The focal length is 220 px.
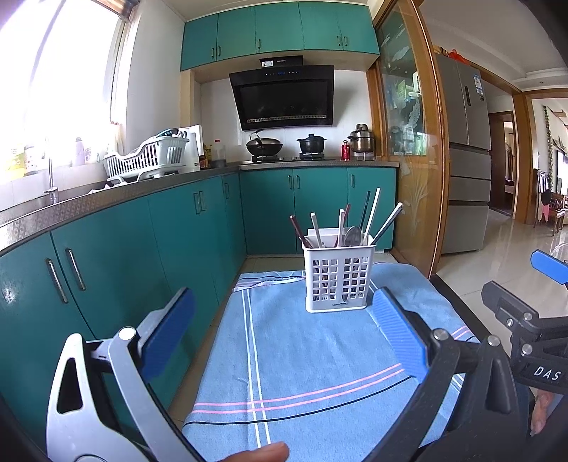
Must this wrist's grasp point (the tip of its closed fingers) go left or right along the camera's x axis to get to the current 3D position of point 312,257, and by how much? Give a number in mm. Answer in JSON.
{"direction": "right", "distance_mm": 54}

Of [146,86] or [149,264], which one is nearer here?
[149,264]

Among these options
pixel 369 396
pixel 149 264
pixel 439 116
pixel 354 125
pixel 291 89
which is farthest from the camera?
pixel 354 125

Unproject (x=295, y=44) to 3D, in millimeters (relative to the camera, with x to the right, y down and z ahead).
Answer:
(93, -1520, 1371)

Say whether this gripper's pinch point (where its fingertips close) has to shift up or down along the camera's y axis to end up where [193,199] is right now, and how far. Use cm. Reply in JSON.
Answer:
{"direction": "up", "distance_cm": 15.5}

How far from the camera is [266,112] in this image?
1840mm

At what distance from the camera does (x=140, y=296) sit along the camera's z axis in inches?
20.69

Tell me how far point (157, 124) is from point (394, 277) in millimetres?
1716

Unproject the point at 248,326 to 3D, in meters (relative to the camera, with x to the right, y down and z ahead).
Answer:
(-0.074, 0.208, 0.417)

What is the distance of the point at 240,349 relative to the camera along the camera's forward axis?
353mm

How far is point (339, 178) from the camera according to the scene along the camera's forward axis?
1.63 metres

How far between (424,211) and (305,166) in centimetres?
92.6

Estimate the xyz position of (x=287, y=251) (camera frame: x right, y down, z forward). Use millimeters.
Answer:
(31, 216, 1830)

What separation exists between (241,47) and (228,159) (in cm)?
113.6

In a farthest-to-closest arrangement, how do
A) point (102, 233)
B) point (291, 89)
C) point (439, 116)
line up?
point (291, 89) → point (439, 116) → point (102, 233)

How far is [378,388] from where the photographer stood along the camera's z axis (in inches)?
9.55

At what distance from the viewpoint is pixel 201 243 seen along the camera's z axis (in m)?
1.00

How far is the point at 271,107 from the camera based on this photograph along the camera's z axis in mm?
1801

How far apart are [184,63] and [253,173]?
129.6cm

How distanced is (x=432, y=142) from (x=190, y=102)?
6.290 ft

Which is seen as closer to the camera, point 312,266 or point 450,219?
point 312,266

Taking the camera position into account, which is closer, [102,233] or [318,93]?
[102,233]

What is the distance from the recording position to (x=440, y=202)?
3.353 feet

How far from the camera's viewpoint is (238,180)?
1642mm

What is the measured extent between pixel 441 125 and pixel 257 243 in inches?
63.42

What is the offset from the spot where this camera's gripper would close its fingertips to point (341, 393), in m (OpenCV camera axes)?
(0.086, 0.217, 0.118)

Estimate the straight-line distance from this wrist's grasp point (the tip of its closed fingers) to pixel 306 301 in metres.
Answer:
0.36
